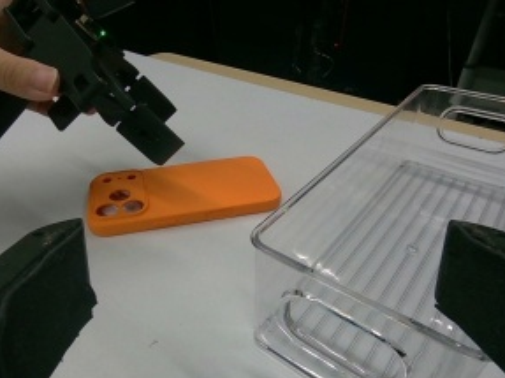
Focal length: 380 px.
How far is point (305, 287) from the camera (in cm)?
15.7
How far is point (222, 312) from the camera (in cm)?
22.5
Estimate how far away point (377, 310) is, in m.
0.136
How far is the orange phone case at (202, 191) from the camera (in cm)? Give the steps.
Actual size ≈ 14.8 cm
Opposite edges: (89, 206), (275, 183)
Size in the image = sqrt((275 - 89)^2 + (206 - 183)^2) = 187 px
Depth = focal length * actual size / size in the image = 380 * 14.8 / 187 = 30.1 cm
